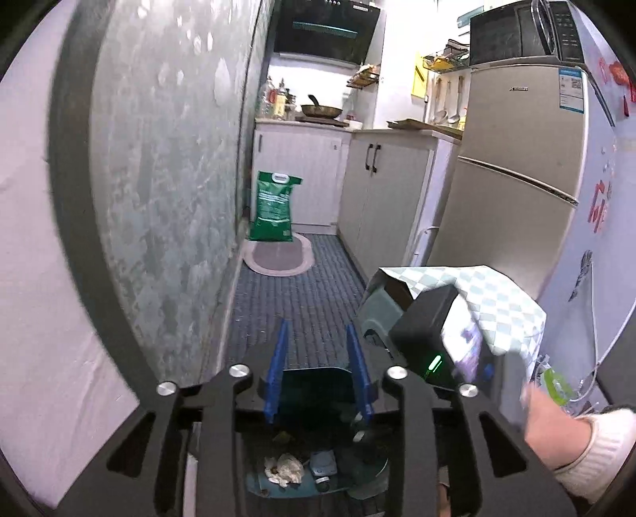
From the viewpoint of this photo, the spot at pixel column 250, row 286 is 104.7 centimeters away.
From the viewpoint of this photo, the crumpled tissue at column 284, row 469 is 40.2 centimeters away.
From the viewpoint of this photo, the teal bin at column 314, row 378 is 40.5 centimeters away.
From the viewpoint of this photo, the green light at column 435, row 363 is 10.8 centimeters away.
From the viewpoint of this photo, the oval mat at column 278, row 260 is 127.9 centimeters away.
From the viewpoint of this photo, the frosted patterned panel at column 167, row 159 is 29.9 centimeters away.
